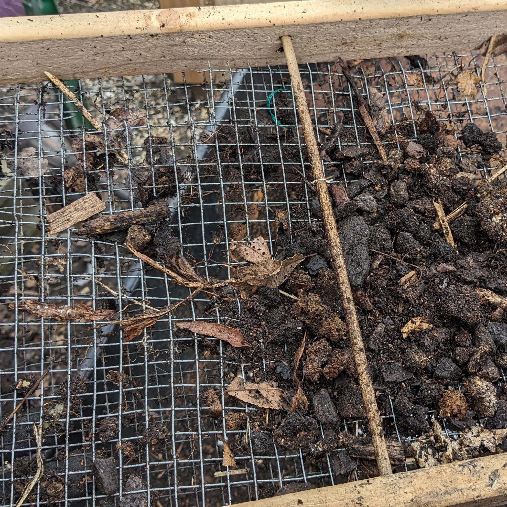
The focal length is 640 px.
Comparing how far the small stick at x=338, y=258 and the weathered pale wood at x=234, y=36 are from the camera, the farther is the weathered pale wood.
